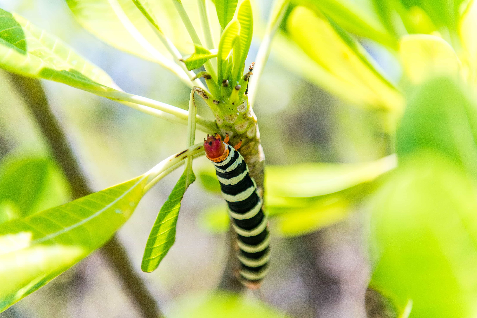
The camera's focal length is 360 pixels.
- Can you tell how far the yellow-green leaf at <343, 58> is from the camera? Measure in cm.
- 26.8 cm
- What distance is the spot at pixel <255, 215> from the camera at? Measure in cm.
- 20.9 cm
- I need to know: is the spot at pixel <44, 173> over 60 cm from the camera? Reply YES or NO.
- NO
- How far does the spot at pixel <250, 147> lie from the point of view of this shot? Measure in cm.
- 20.2 cm
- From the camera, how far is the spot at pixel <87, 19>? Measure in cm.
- 21.8 cm
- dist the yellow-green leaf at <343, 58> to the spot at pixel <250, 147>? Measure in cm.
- 11.9 cm
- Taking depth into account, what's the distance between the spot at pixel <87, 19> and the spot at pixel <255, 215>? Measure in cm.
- 15.7 cm
